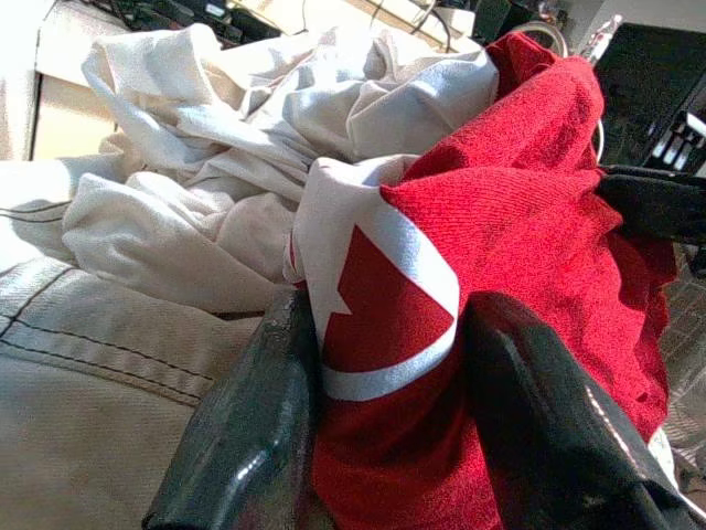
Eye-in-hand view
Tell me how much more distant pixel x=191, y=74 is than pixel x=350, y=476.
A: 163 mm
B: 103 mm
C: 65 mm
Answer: B
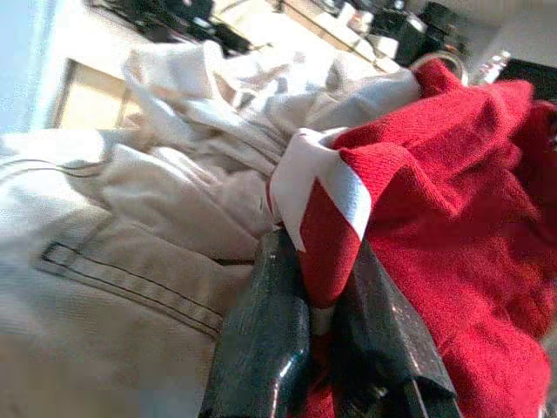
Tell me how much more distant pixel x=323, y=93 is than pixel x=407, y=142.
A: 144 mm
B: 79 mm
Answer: A
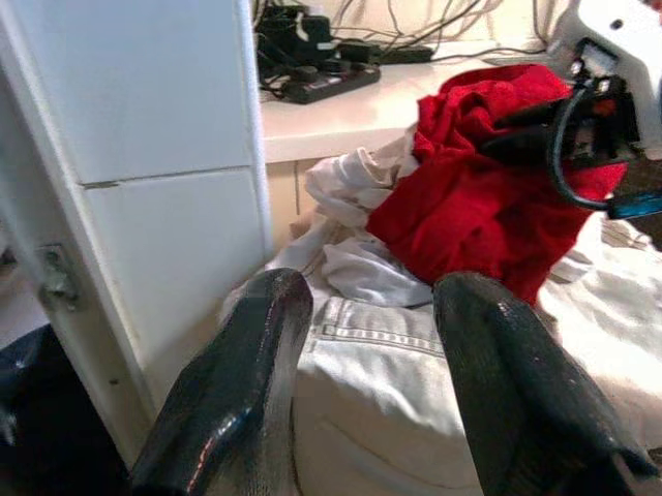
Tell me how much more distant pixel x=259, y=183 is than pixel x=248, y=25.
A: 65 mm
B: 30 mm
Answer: A
